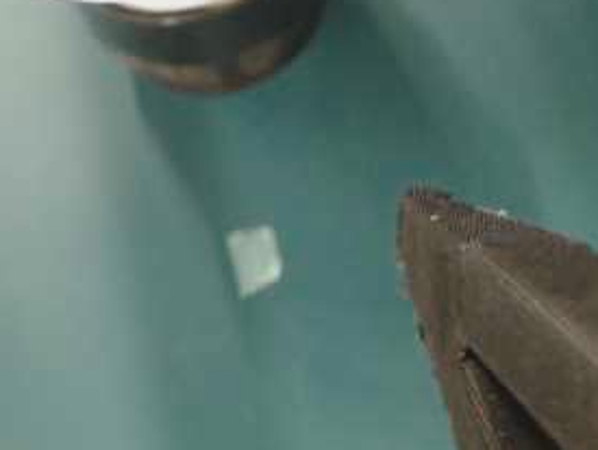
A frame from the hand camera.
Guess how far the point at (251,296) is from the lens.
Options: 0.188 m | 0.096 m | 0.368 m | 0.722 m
0.368 m
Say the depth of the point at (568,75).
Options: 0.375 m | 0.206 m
0.375 m
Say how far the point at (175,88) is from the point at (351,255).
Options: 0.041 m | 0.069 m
0.069 m
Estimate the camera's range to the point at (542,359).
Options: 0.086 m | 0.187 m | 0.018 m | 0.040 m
0.086 m
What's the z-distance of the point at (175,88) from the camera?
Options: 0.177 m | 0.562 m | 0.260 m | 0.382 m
0.382 m
